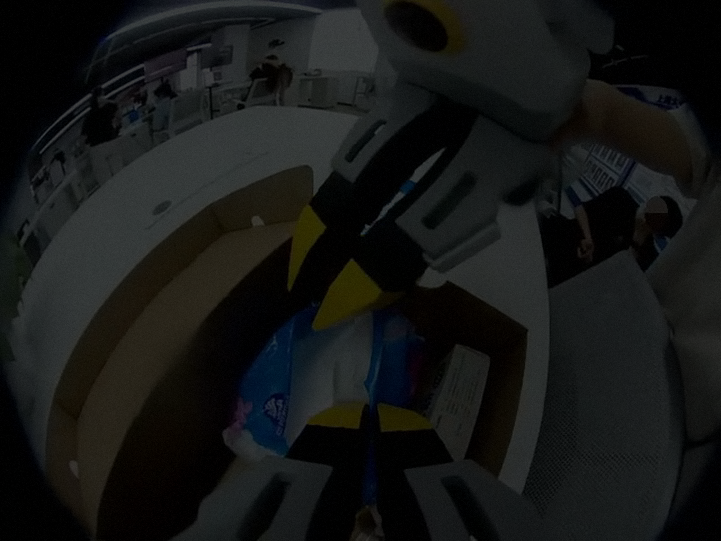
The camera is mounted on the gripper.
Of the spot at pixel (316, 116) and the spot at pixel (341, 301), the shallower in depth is the spot at pixel (341, 301).
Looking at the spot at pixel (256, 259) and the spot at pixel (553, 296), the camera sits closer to the spot at pixel (256, 259).
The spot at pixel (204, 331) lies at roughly 9.3 cm from the camera.
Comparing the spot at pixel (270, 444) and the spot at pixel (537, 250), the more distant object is the spot at pixel (537, 250).
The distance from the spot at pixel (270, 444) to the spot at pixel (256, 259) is 10.2 cm.
